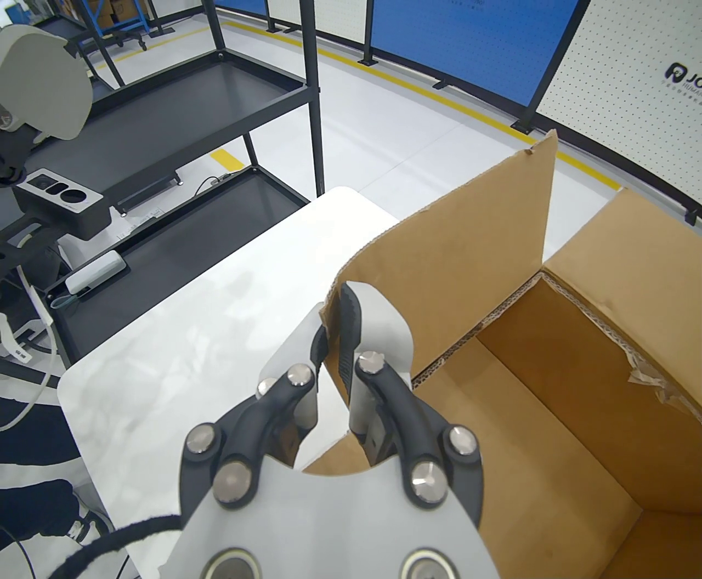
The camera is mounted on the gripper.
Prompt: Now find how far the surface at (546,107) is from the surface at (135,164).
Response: 2357 mm

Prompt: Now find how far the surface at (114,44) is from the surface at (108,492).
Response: 4802 mm

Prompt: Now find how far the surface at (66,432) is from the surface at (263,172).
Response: 986 mm

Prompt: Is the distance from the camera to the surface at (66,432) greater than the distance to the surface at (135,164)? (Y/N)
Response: Y

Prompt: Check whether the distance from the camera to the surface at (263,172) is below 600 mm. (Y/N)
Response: N

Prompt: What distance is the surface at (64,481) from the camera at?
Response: 708 mm

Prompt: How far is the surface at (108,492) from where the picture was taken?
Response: 293 mm

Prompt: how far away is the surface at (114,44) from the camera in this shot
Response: 2786 mm

